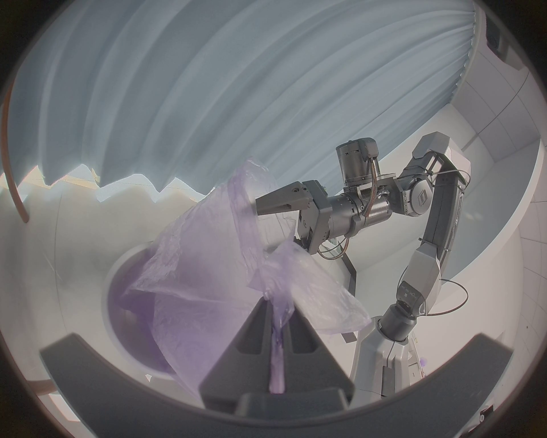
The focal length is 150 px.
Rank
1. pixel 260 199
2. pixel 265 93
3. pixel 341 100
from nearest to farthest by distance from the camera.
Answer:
1. pixel 260 199
2. pixel 265 93
3. pixel 341 100

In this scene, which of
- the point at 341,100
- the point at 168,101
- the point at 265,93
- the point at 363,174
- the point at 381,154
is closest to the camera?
the point at 363,174

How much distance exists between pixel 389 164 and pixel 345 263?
140.2 centimetres

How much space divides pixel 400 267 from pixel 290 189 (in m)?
1.841

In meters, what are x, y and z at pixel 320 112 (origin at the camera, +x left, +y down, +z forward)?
(-0.203, -0.463, 0.536)

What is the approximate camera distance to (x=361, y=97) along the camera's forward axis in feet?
1.876

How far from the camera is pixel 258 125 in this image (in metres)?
0.486

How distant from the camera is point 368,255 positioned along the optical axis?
1692 mm

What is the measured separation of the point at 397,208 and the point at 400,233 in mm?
1904

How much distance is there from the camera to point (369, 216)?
0.178 metres

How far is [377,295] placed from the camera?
121.1 cm

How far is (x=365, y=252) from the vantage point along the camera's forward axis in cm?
171.8

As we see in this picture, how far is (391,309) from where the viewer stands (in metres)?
0.251

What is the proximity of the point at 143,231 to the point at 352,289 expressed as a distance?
194.8 cm

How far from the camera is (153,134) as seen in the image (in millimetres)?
356

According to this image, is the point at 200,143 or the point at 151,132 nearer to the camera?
the point at 151,132

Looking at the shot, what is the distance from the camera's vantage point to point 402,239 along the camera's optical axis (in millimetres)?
1441

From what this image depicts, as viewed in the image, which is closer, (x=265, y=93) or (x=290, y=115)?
(x=265, y=93)

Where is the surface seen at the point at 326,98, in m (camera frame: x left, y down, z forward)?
(-0.226, -0.514, 0.500)

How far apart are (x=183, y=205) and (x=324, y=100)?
76.0 centimetres

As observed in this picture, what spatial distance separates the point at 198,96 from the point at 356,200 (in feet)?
1.526

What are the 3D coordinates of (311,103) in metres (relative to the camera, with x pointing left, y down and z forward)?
(-0.164, -0.493, 0.519)

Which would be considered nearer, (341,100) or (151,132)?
(151,132)
